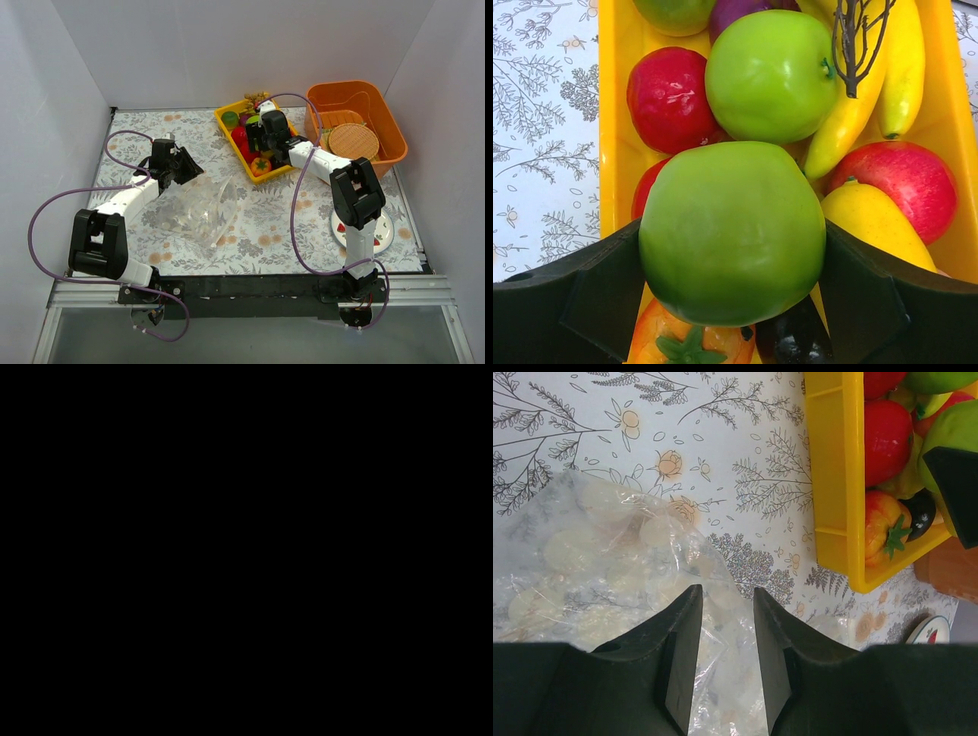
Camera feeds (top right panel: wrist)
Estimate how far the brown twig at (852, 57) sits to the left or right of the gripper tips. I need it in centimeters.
6.4 cm to the right
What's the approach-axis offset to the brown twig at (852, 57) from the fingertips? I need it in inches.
3.0 in
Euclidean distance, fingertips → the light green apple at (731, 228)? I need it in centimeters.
5.2 cm
